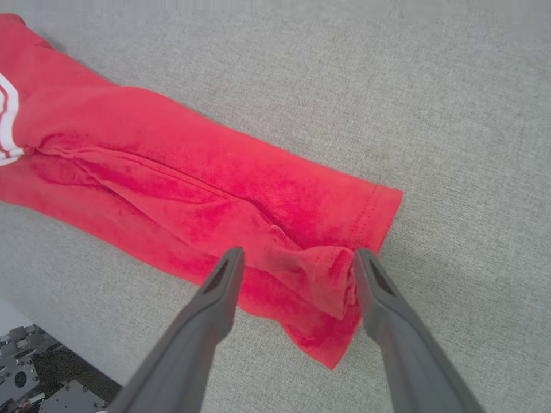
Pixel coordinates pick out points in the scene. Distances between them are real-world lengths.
measured distance point x=171, y=119 to point x=381, y=384: 22.7 cm
distance from camera to point x=381, y=384: 17.0 cm
point x=329, y=373 depth value: 17.9 cm
